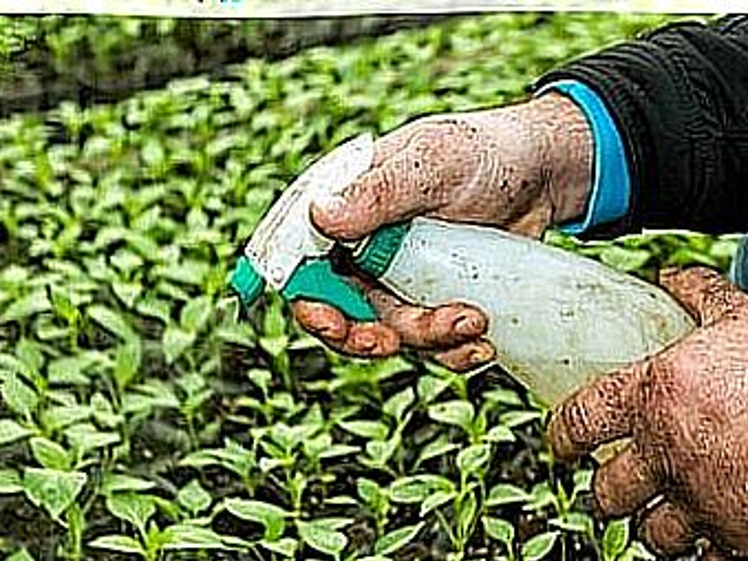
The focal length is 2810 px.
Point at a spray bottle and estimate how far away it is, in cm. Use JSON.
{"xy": [471, 268], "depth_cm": 137.6}
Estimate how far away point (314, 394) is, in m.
1.672
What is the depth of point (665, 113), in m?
1.387
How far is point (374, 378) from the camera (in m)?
1.655
